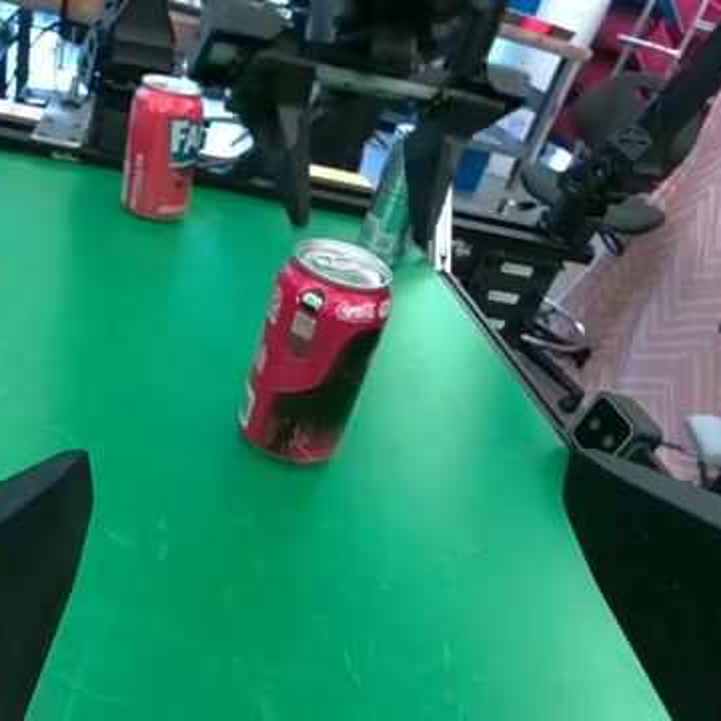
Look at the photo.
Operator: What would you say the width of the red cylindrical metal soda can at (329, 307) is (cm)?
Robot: 6.0 cm
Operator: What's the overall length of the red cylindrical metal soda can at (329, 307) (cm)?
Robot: 13.1 cm
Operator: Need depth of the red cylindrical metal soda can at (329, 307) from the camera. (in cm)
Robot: 33.6 cm
